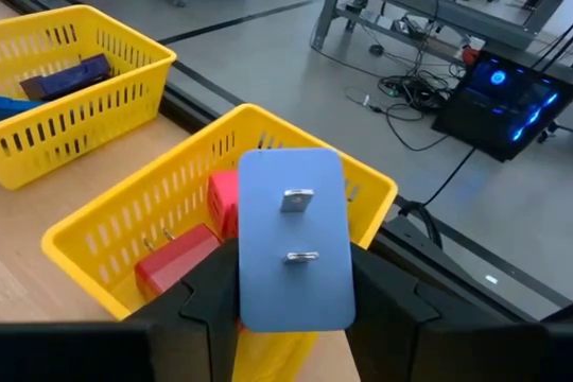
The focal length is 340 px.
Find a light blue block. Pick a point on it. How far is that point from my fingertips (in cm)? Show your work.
Where the fingertips would meet: pixel (286, 251), depth ≈ 10.9 cm
Light blue block: pixel (297, 297), depth ≈ 8.3 cm
Ahead = object depth - fingertip depth = 8.3 - 10.9 = -2.6 cm
Right of the fingertips ≈ 0.0 cm
Down from the fingertips ≈ 0.7 cm
Distance = sqrt(ahead^2 + right^2 + down^2) = sqrt((-2.6)^2 + 0.0^2 + 0.7^2) = 2.7 cm
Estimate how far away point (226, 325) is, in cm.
7.5
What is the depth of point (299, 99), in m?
2.039
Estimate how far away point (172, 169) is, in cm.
19.2
